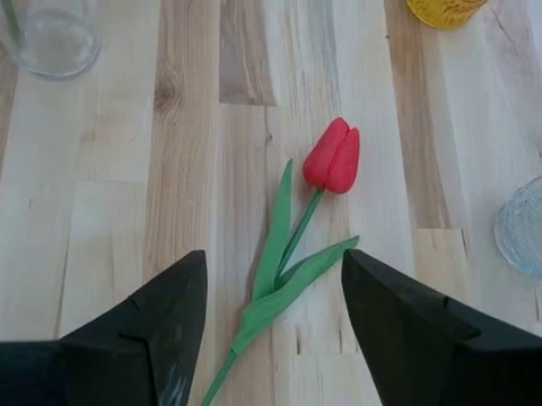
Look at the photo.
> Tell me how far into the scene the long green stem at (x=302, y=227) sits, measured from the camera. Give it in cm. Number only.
23.4
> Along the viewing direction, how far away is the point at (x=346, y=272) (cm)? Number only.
10.3
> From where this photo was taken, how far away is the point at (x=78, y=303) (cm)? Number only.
19.9
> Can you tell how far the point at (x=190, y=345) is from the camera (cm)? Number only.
8.0
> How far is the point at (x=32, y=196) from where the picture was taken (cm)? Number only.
20.8
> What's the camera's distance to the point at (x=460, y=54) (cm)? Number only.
30.5
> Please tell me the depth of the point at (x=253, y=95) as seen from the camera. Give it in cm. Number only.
25.7
